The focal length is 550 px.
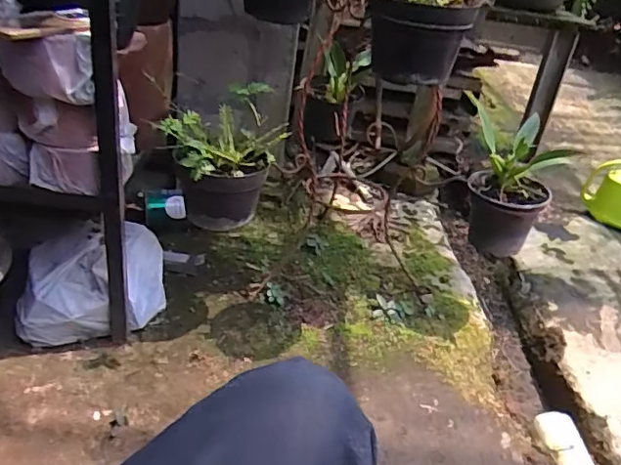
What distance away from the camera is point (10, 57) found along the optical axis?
75.9cm

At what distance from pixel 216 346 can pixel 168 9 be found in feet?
2.279

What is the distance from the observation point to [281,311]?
1203 mm

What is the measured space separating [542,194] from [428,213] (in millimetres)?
593

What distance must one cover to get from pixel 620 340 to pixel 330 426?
1.152 metres

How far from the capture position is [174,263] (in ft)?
4.158

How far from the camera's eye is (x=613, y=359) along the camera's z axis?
1.203 meters

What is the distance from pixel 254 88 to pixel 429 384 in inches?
25.76

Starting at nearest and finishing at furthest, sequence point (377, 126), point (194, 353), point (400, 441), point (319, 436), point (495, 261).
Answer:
point (319, 436)
point (400, 441)
point (194, 353)
point (495, 261)
point (377, 126)

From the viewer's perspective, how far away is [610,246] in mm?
1633

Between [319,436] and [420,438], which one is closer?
[319,436]

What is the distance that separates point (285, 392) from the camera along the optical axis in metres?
0.392

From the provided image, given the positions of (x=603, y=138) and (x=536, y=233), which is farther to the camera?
(x=603, y=138)

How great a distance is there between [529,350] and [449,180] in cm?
78.9

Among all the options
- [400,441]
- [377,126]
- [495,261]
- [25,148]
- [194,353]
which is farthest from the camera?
[377,126]

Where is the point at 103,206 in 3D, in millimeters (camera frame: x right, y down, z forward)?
(-337, -42, 894)

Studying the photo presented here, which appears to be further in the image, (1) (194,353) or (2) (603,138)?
(2) (603,138)

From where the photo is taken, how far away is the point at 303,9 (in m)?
1.096

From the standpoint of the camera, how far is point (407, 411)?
101.5 centimetres

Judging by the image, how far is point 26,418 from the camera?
89.7 centimetres

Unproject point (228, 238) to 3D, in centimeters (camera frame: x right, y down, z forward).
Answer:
(-20.8, 1.6, 138.8)

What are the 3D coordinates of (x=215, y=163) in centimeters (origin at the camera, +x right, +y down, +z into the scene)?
(-16.4, -11.9, 95.0)

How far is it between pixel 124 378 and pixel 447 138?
144.1cm
